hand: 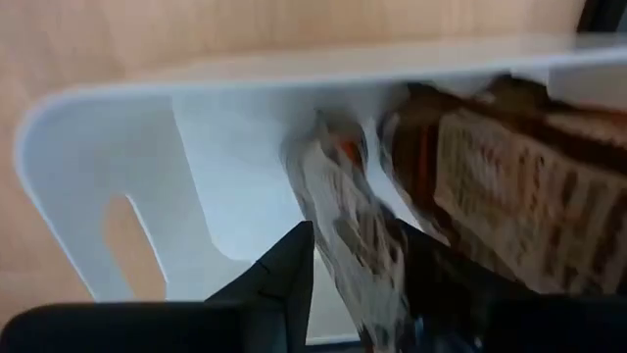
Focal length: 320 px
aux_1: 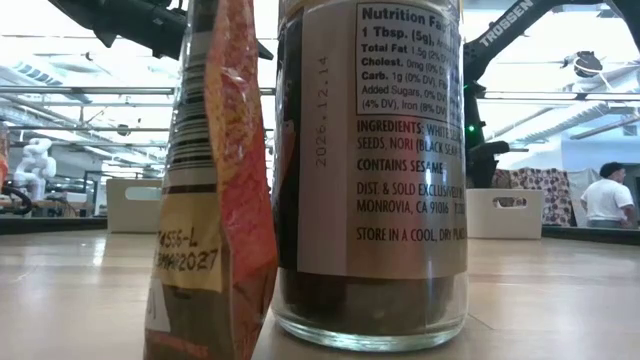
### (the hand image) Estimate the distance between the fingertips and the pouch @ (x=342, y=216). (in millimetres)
11 mm.

